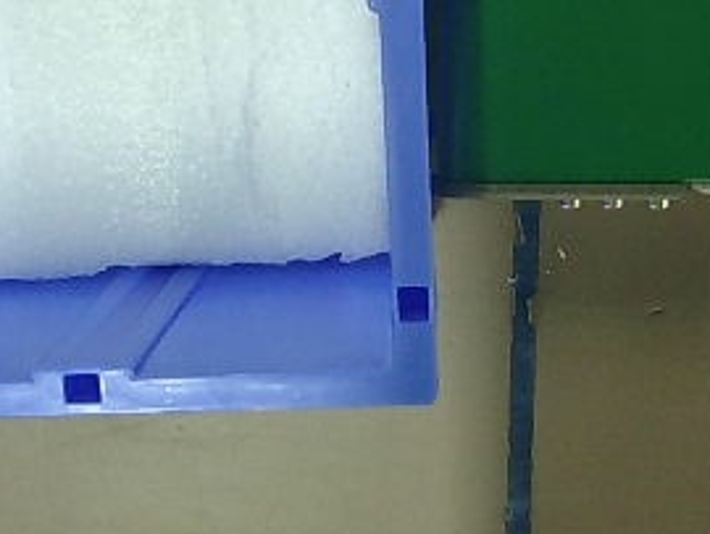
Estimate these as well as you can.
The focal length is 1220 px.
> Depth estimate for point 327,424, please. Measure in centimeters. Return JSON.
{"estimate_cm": 48.7}
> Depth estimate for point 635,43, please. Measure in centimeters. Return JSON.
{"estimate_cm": 38.4}
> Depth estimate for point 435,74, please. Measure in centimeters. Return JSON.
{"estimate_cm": 38.9}
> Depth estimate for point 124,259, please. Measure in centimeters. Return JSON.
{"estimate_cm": 44.1}
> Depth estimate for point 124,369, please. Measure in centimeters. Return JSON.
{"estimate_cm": 34.6}
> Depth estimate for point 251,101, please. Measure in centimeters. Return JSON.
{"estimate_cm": 42.7}
